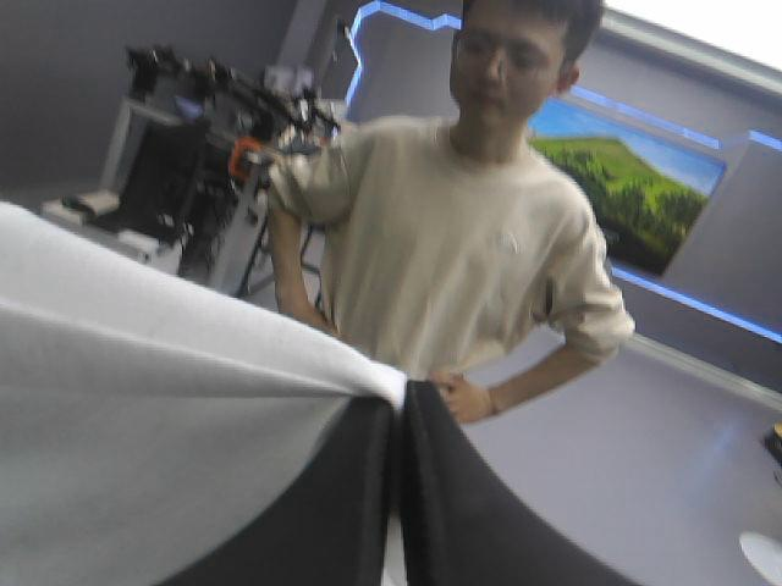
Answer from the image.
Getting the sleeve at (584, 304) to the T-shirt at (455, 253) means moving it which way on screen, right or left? left
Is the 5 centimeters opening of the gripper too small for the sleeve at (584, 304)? yep
